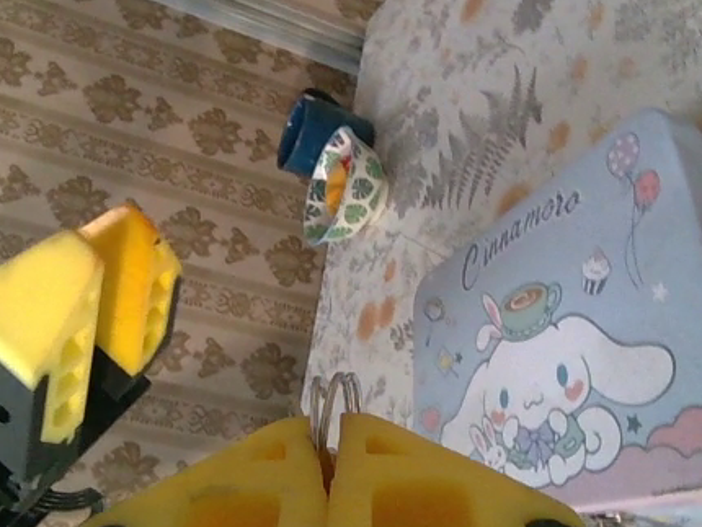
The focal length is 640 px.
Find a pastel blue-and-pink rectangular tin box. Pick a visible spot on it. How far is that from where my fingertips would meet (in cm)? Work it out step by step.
Where the fingertips would meet: pixel (326, 454), depth ≈ 9.3 cm
Pastel blue-and-pink rectangular tin box: pixel (627, 346), depth ≈ 20.6 cm
Ahead = object depth − fingertip depth = 20.6 − 9.3 = 11.3 cm
Right of the fingertips ≈ 9.9 cm
Down from the fingertips ≈ 0.8 cm
Distance = √(ahead² + right² + down²) = √(11.3² + 9.9² + 0.8²) = 15.0 cm
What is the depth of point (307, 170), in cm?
70.6
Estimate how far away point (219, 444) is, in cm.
73.5
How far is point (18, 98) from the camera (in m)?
0.754
